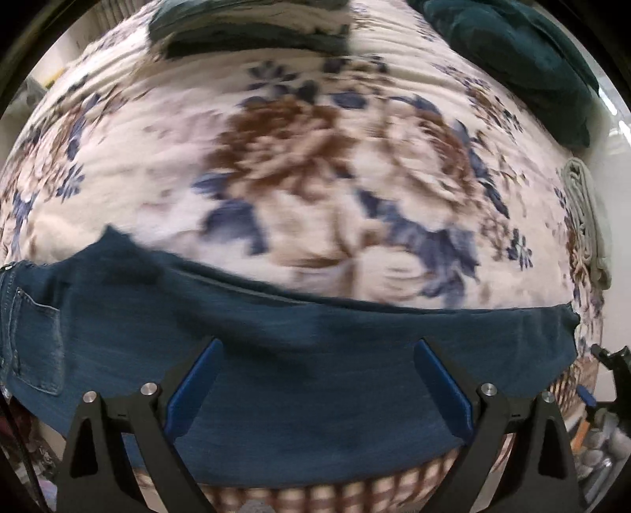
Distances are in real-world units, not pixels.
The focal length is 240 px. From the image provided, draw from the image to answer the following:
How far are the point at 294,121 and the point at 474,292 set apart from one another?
248 millimetres

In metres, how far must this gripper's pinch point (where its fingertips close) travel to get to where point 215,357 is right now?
0.058

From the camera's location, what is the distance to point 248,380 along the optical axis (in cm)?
15.1

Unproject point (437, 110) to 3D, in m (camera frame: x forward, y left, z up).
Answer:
(0.252, -0.164, 0.218)

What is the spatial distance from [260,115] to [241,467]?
1.067 ft

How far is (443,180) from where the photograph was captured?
22.2 centimetres

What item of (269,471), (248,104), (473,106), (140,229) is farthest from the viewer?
(473,106)

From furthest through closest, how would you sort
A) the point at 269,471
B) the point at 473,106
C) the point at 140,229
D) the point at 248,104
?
the point at 473,106 → the point at 248,104 → the point at 140,229 → the point at 269,471

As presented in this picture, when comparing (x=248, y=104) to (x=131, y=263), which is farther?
(x=248, y=104)

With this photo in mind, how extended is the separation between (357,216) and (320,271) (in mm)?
58

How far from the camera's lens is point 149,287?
0.485 ft

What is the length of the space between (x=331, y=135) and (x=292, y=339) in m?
0.192

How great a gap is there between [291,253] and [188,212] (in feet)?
0.320

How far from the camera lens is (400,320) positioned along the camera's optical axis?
175 millimetres

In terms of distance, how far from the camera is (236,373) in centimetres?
15.1

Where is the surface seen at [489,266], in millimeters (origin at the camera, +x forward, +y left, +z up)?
(207, -178, 2)

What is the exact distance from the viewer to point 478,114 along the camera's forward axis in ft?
0.882

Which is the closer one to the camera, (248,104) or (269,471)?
(269,471)

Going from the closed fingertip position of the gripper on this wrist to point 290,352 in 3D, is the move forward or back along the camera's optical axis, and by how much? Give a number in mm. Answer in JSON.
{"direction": "forward", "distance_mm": 27}

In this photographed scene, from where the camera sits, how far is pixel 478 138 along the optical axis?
0.253 metres

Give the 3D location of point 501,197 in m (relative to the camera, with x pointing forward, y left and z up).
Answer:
(0.232, -0.231, 0.089)

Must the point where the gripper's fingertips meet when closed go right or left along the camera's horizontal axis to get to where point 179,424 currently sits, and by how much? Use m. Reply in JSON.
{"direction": "left", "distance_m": 0.047}

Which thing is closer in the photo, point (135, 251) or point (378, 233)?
point (135, 251)

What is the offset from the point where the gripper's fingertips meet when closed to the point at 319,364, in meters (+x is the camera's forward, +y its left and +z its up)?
(0.029, 0.000, -0.033)

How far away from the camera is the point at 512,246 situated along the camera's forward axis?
0.218 meters

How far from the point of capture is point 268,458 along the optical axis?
13.8cm

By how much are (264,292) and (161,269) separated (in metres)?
0.081
